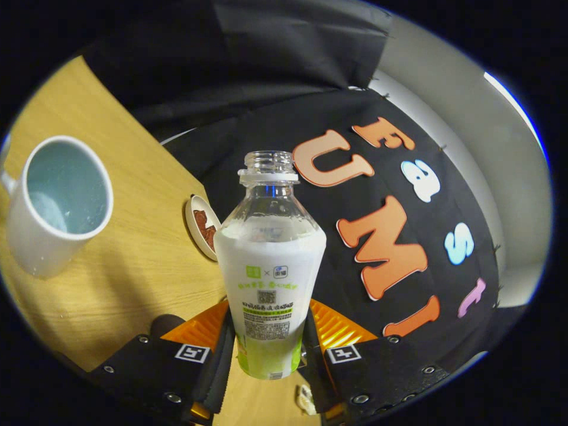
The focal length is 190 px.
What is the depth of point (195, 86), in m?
0.569
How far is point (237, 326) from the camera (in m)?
0.101
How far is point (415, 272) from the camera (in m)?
0.519
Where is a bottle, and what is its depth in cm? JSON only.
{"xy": [270, 238], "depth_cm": 8.0}
